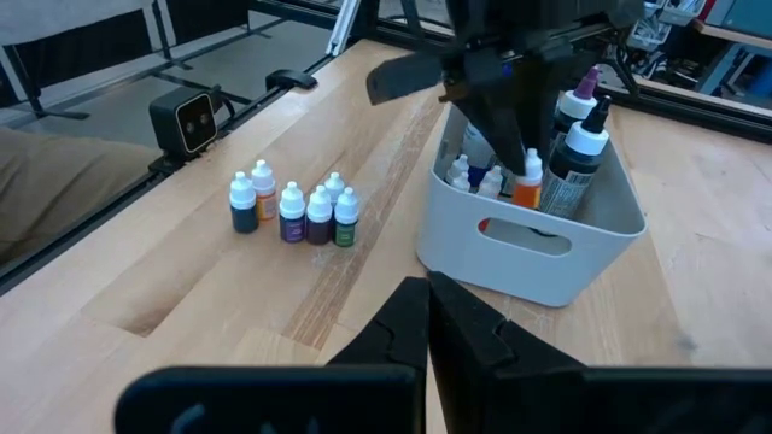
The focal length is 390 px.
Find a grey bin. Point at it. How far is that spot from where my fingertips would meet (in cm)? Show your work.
Where the fingertips would meet: at (426, 285), depth ≈ 10.9 cm
Grey bin: at (537, 267), depth ≈ 26.0 cm
Ahead = object depth − fingertip depth = 26.0 − 10.9 = 15.1 cm
Right of the fingertips ≈ 8.9 cm
Down from the fingertips ≈ 1.3 cm
Distance = √(ahead² + right² + down²) = √(15.1² + 8.9² + 1.3²) = 17.6 cm
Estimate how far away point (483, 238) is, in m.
0.255
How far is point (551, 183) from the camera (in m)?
0.310
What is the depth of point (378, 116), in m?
0.462
